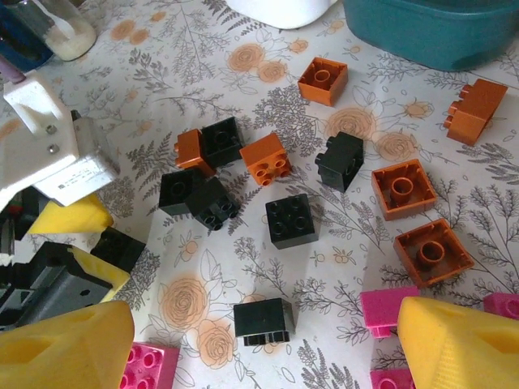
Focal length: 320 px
1. The studs-up black lego located at (289, 215) is where the pink lego located at (381, 304) has to end up. Which way does it move, left or right?
left
2. Should the pink lego located at (381, 304) go down or up in the frame in order to reach the studs-up black lego located at (289, 215)?
up
3. Relative to the studs-up black lego located at (289, 215), tell me if the pink brick located at (503, 304) is right or left in the image.
right
4. The studs-up black lego located at (289, 215) is the goal: which vertical direction on screen gets the pink brick located at (503, 304) there?
up
5. Is the studs-up black lego located at (289, 215) more than 2 centimeters in width?
yep
